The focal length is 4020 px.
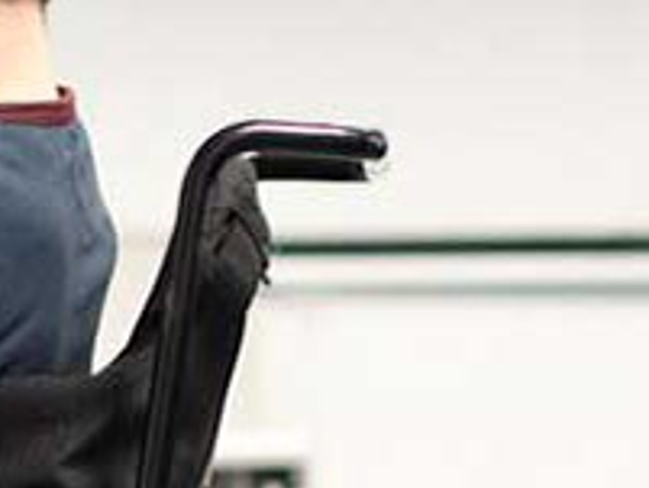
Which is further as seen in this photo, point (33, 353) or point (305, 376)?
point (305, 376)

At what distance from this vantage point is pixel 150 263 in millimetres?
5554

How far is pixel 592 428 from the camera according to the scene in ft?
19.1

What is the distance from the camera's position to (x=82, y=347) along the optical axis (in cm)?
209

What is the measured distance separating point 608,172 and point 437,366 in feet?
1.25

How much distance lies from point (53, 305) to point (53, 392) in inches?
2.4

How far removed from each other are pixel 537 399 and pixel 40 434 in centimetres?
383

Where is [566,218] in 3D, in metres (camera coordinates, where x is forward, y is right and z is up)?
(5.81, 0.35, 0.04)

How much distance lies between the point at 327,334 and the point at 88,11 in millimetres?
572

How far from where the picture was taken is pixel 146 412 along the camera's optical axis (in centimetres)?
200

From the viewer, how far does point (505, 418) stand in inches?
228

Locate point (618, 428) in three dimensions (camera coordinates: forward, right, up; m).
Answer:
(5.82, 0.42, -0.27)

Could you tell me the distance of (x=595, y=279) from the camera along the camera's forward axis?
580 centimetres

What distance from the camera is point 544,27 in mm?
5807

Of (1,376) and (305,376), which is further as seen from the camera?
(305,376)

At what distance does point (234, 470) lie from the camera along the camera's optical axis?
506 cm

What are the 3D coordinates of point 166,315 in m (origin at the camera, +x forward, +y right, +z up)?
(2.00, -0.08, -0.04)

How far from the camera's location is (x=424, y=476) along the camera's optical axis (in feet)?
18.9

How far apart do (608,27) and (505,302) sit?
0.43m

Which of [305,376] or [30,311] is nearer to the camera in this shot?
[30,311]

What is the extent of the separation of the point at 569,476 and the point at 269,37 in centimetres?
77
